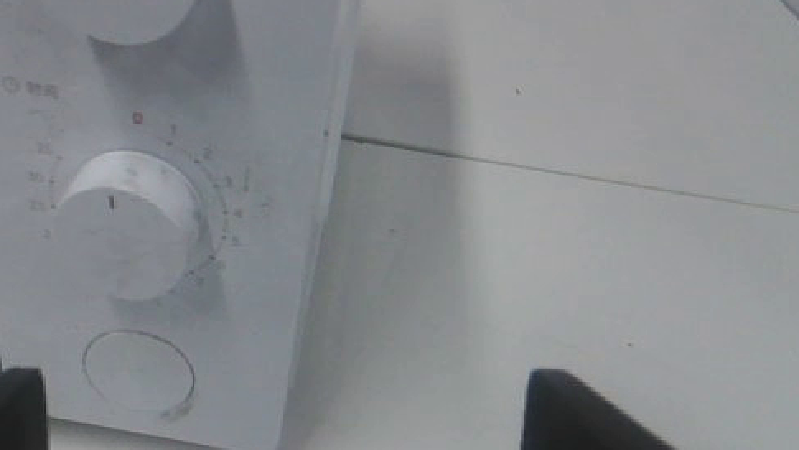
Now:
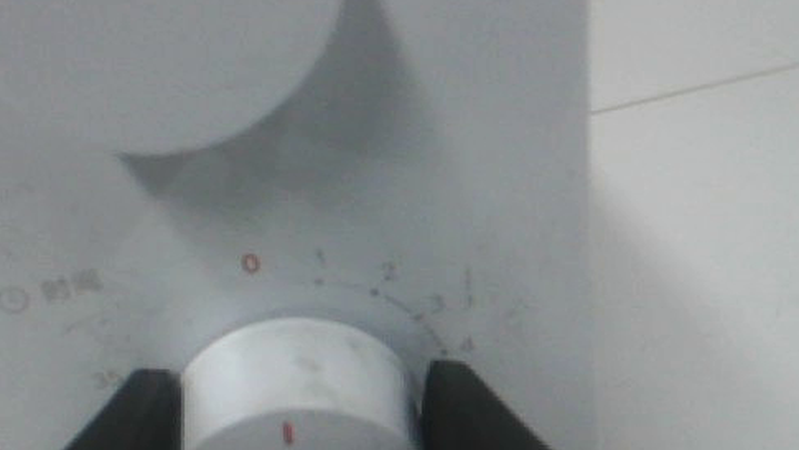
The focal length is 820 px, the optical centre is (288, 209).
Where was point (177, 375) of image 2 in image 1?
[82, 162]
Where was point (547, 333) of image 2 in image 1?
[283, 225]
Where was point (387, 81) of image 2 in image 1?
[231, 53]
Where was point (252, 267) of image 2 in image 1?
[138, 120]
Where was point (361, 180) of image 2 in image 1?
[205, 97]
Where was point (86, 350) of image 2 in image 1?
[38, 128]
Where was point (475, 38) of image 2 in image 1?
[279, 50]
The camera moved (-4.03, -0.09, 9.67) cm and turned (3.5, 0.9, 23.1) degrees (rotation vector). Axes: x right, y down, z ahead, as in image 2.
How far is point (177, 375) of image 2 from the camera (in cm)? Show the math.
In image 1: (82, 162)
Lens distortion: small
With the camera's turn undone = (82, 162) rotated by (-3.5, -0.9, -23.1) degrees = (76, 298)
Parallax in x = 76 - 177 = -101 px
Pixels from centre = 76 - 288 = -212 px
Depth = (focal length · move right - pixels from centre · move ahead) / parallax = (820 · (-4.03) - (-212) · 9.67) / (-101) = (-3304.6 - (-2050.04)) / (-101) = -1254.56 / (-101) = 12.4 cm
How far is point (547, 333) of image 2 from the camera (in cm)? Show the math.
In image 1: (283, 225)
Lens distortion: small
With the camera's turn undone = (283, 225) rotated by (-3.5, -0.9, -23.1) degrees = (287, 277)
Parallax in x = 287 - 547 = -260 px
Pixels from centre = 287 - 288 = -1 px
Depth = (focal length · move right - pixels from centre · move ahead) / parallax = (820 · (-4.03) - (-1) · 9.67) / (-260) = (-3304.6 - (-9.67)) / (-260) = -3294.93 / (-260) = 12.7 cm
